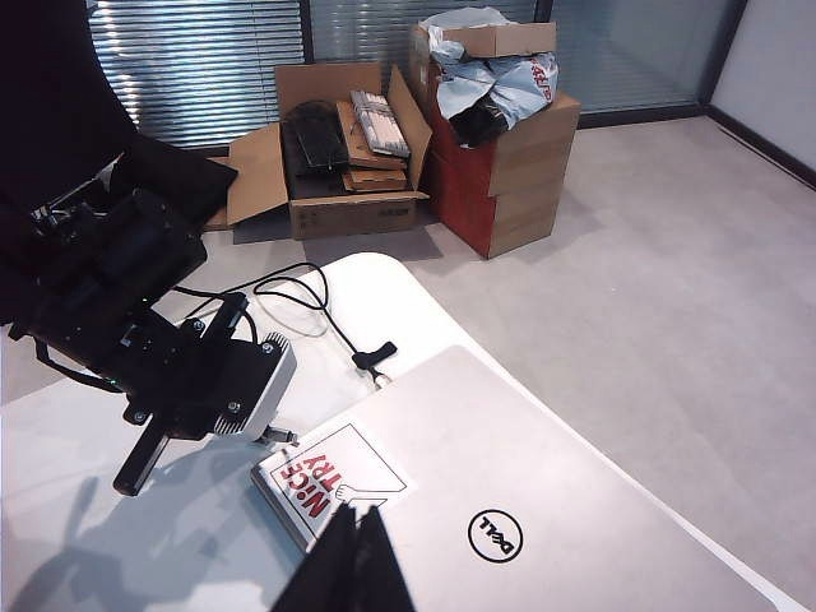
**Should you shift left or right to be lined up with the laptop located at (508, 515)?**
right

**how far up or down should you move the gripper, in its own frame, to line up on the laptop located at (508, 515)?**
down 0.284 m

